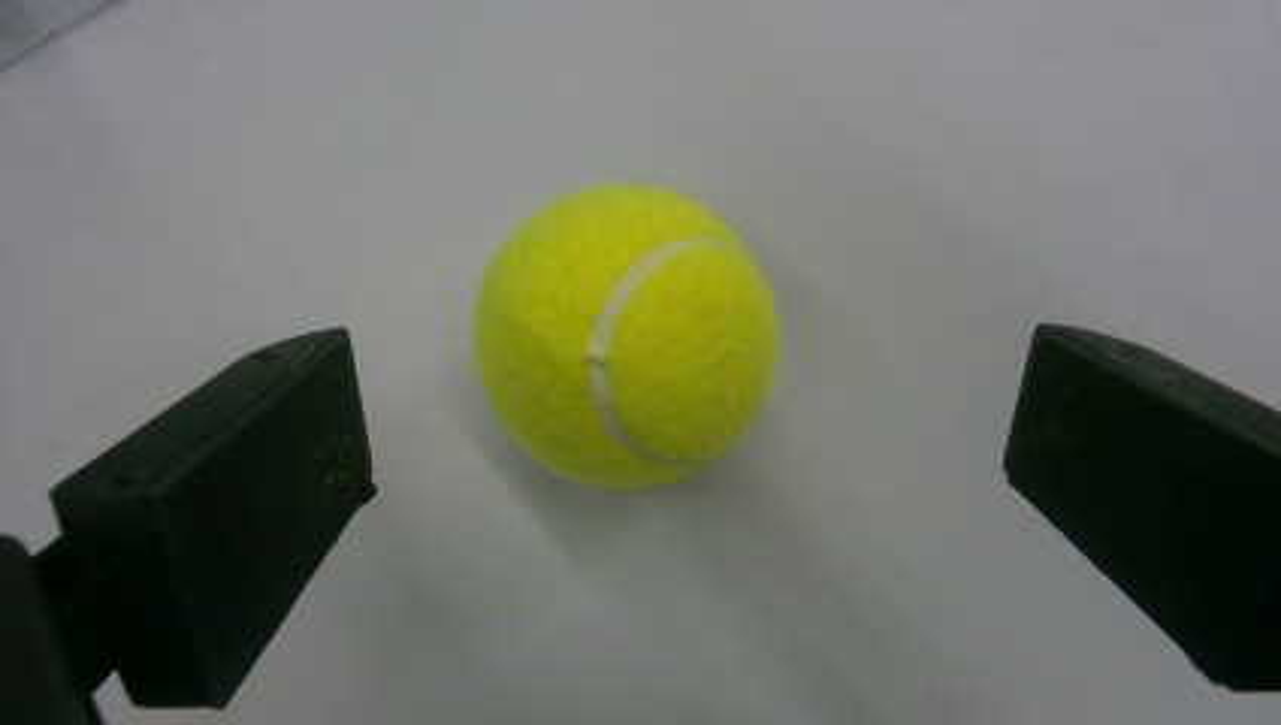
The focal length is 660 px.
Query: Jaw opening for the tennis ball (cm)?
Result: 5.8 centimeters.
Query: Looking at this photo, what's the depth of the tennis ball (cm)?
Result: 11.8 centimeters.
